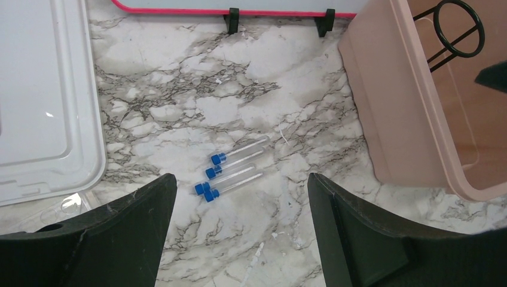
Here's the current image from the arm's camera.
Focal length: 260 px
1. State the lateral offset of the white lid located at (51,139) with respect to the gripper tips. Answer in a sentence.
The left-right offset of the white lid located at (51,139) with respect to the end effector is 21.6 cm to the left.
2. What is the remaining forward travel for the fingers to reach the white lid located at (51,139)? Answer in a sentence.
The forward offset of the white lid located at (51,139) from the gripper's fingertips along the approach axis is 10.7 cm.
